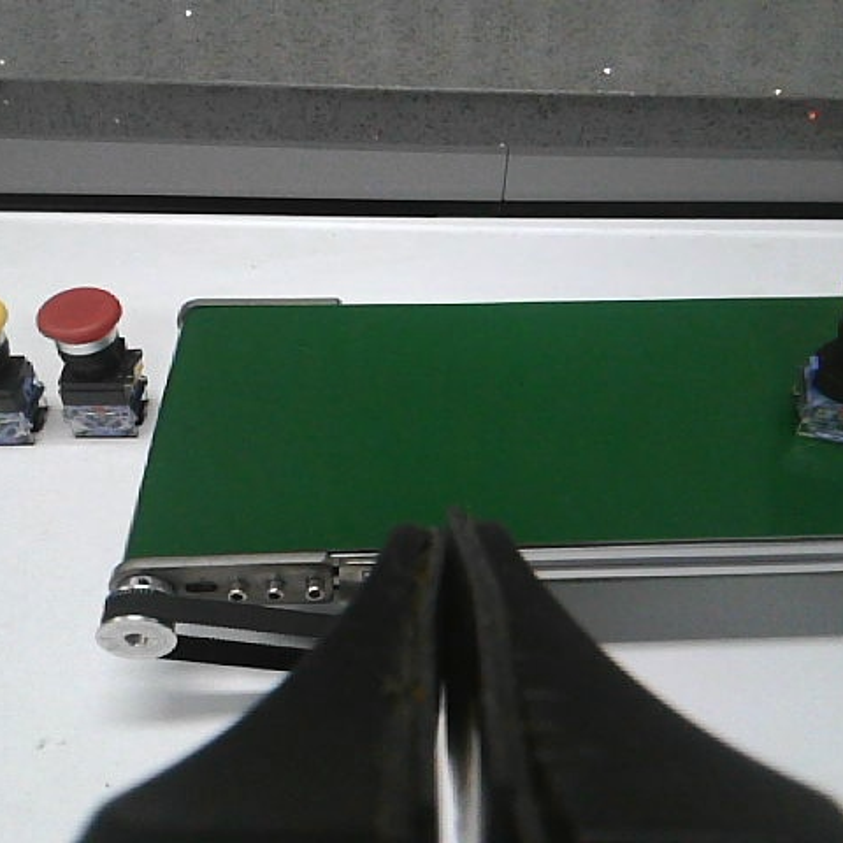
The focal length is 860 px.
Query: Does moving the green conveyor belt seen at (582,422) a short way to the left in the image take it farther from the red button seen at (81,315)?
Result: no
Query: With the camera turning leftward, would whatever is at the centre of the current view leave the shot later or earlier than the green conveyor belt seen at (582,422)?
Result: later
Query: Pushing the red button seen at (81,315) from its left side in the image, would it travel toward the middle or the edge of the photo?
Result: the middle
